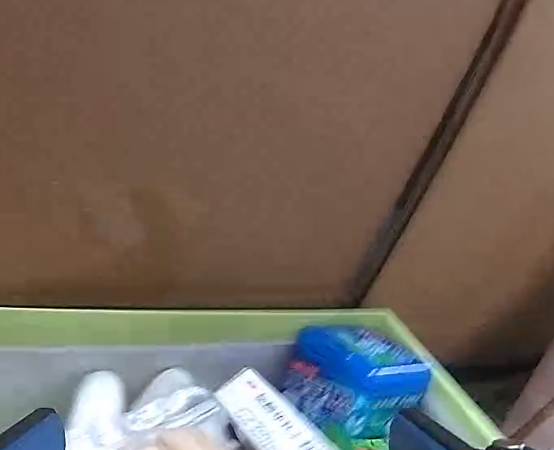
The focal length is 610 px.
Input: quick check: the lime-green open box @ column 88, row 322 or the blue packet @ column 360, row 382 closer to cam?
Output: The lime-green open box is in front.
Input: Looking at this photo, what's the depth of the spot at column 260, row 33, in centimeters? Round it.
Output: The camera is 21 centimeters from the spot at column 260, row 33.
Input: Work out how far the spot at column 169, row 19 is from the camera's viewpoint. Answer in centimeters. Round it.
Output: 19 centimeters.
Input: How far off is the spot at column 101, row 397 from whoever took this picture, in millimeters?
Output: Approximately 212 millimeters.
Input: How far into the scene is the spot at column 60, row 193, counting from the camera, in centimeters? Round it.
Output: I'd say 20 centimeters.
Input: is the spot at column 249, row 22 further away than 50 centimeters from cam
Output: No
